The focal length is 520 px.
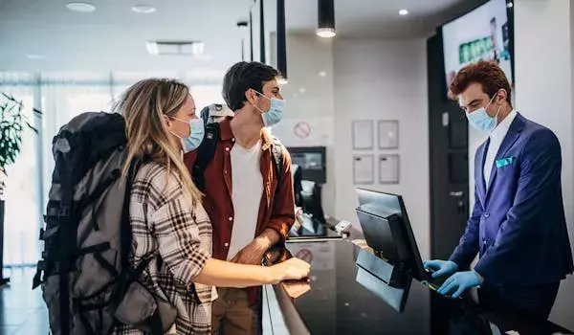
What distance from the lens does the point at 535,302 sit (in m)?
2.00

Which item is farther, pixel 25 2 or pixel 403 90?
pixel 403 90

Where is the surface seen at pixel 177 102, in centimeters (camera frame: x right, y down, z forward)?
(-29, -17, 140)

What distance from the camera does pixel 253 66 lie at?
7.02 feet

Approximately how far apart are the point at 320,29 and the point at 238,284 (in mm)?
1548

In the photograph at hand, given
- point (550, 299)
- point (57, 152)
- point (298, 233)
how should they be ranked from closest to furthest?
point (57, 152)
point (550, 299)
point (298, 233)

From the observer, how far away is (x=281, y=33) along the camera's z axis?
125 inches

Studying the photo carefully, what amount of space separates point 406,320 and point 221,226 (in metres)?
0.78

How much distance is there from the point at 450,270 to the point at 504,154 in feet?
1.68

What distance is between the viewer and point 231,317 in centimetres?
170

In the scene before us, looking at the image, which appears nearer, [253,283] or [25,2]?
[253,283]

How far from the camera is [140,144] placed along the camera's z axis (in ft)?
4.14

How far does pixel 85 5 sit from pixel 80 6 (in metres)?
0.06

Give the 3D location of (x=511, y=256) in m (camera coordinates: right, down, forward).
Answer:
(0.84, 0.33, 1.96)

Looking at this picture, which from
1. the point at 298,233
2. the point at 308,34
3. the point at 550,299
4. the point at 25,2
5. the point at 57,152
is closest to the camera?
the point at 57,152

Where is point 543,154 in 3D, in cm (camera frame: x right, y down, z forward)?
(96, -5, 195)

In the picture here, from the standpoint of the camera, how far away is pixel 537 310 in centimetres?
197

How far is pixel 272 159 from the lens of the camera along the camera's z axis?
2.06m

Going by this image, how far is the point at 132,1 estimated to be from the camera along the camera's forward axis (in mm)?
4484

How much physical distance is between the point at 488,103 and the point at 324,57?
11.5 feet

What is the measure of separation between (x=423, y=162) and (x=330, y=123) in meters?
1.13

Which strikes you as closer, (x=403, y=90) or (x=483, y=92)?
(x=483, y=92)

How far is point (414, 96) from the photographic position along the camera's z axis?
5750 mm
